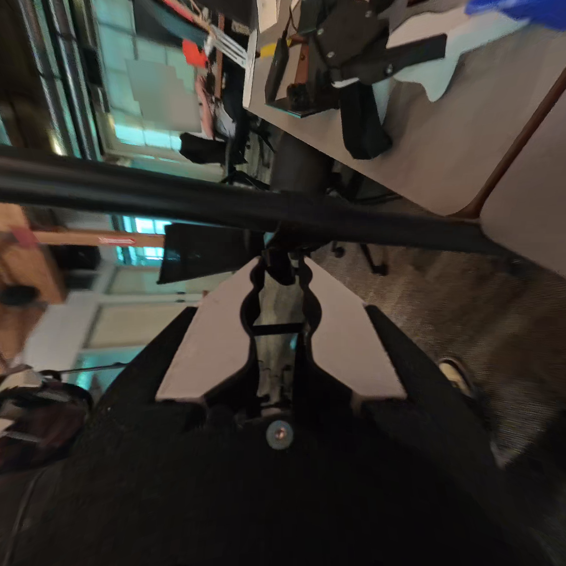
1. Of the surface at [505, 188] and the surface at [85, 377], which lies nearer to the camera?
surface at [505, 188]
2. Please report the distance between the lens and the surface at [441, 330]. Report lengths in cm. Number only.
92
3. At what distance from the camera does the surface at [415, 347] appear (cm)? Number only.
8
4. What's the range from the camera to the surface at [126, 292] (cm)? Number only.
453
